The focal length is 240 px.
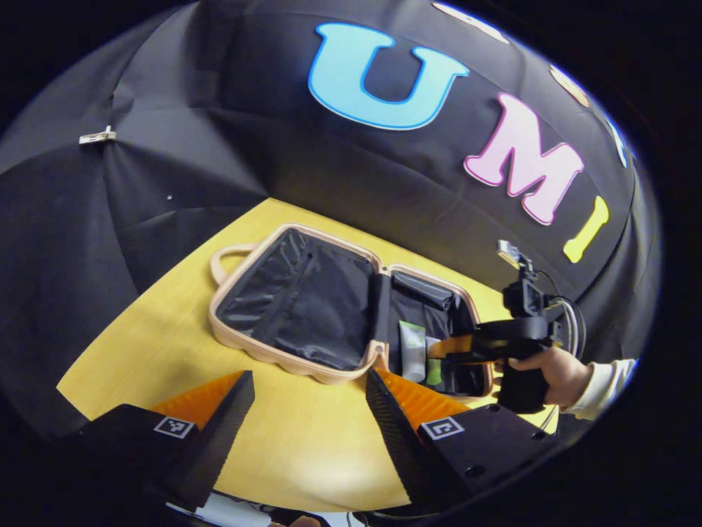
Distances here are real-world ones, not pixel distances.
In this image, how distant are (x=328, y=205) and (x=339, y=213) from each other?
0.138 ft

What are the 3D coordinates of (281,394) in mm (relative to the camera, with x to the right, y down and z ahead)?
(-83, 194, 251)

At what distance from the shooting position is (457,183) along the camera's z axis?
1.658 ft

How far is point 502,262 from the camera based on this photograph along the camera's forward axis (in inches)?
26.14

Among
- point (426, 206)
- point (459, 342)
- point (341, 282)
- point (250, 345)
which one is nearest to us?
point (250, 345)

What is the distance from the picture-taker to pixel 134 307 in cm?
23.8

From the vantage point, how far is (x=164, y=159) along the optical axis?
0.39 metres

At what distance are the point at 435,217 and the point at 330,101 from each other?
41.7 cm

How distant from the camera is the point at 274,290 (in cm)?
33.9

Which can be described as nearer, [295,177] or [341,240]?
[341,240]

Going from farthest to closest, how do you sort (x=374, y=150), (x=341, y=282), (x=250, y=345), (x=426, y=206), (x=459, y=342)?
1. (x=426, y=206)
2. (x=374, y=150)
3. (x=341, y=282)
4. (x=459, y=342)
5. (x=250, y=345)

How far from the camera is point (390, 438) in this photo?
83mm

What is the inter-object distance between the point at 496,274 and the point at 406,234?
14.68 inches

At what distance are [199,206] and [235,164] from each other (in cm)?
17.5

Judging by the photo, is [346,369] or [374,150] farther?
[374,150]

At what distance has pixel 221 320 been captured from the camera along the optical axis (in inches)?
10.14

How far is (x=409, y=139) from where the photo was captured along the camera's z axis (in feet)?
1.45

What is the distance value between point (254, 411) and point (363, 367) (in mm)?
155

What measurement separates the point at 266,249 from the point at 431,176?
1.383 ft

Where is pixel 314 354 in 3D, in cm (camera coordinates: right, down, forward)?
(-4.4, 13.3, 27.6)

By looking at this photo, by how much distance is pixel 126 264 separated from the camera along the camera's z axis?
0.40 m

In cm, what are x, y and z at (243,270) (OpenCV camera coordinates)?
(-16.0, 1.1, 32.2)

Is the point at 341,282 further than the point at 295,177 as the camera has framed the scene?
No
